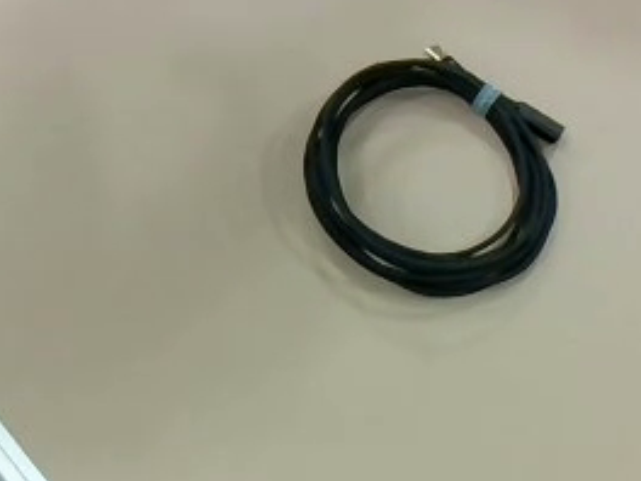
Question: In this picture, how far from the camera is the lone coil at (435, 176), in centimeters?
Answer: 52.2 cm.

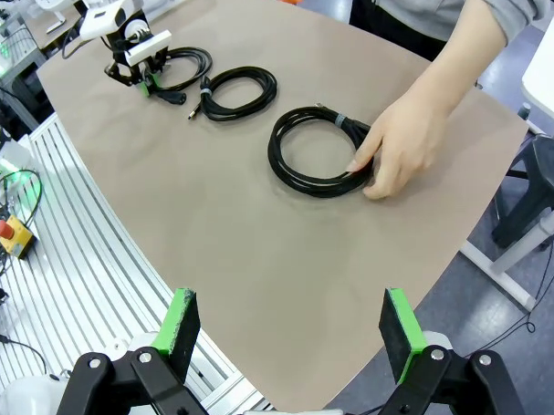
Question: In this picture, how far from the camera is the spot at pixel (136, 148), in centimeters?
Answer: 53.0 cm.

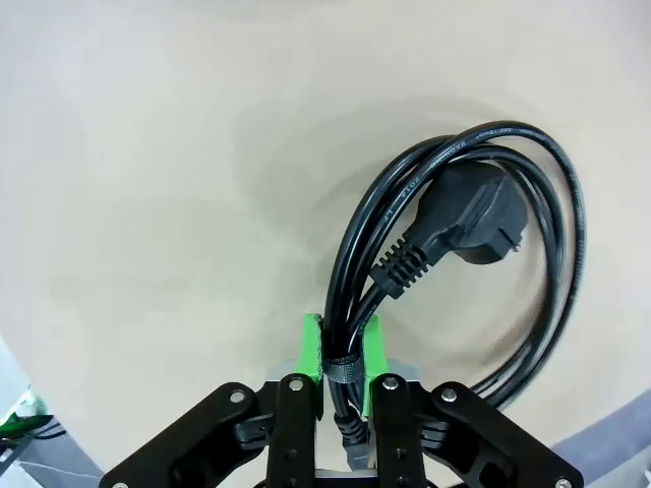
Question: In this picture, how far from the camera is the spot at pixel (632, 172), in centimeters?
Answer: 16.1 cm.

